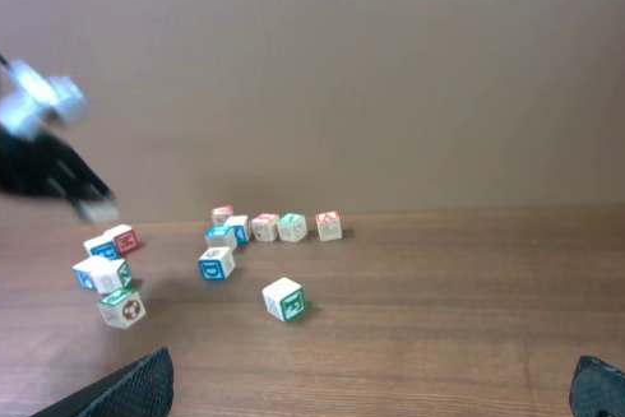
If the image is given a quarter turn clockwise, would the green-faced cube at (111,274) end up below or above the bird-marked cube at (283,296)?
A: below B: above
B
Tap the green-faced cube at (111,274) on its side farthest from the bird-marked cube at (283,296). Does it scoot right or left as the camera sees it?
A: right B: left
A
